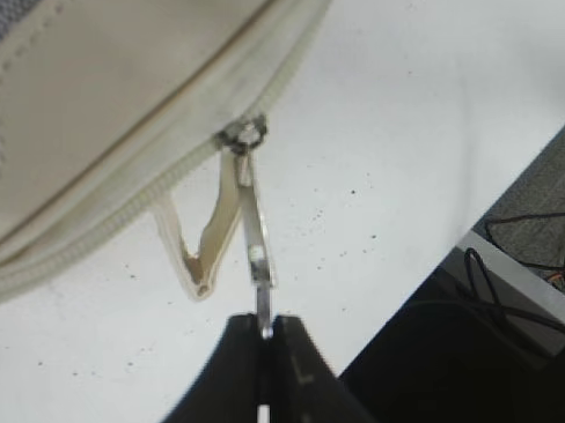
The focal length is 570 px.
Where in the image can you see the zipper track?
[118, 217]

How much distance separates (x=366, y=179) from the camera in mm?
294

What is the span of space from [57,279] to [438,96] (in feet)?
0.681

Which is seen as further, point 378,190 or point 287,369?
point 378,190

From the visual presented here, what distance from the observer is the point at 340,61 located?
0.916 ft

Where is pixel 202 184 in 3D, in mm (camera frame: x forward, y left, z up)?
(268, 38, 13)

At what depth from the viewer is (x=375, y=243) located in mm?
301

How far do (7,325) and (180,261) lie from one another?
82 mm

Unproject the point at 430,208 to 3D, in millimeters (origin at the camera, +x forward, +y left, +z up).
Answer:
(307, -78, 2)

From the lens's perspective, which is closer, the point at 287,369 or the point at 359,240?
the point at 287,369

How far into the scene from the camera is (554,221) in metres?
1.296

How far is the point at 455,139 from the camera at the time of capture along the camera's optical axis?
0.999 ft

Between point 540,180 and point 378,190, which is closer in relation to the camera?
point 378,190

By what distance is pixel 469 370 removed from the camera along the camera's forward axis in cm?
50.1

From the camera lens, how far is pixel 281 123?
27.5cm

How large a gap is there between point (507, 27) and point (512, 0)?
13 mm

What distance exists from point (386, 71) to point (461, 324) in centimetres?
28.9

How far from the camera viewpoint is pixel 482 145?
0.310 m
